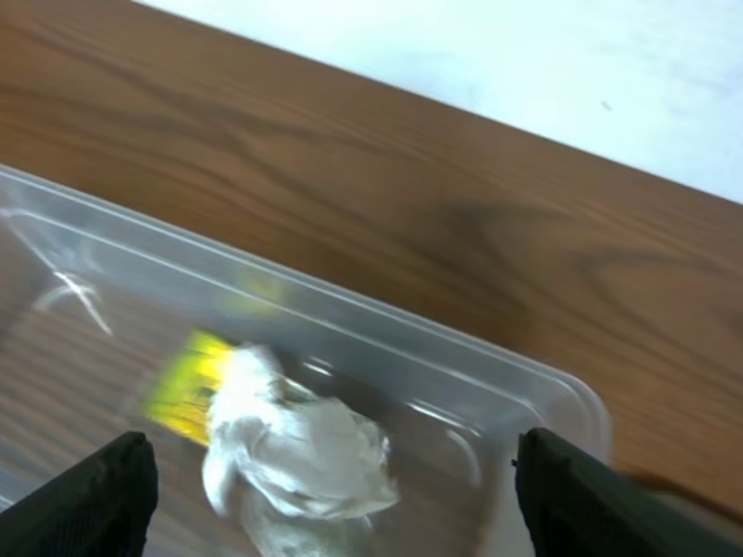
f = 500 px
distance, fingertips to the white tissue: 16 cm
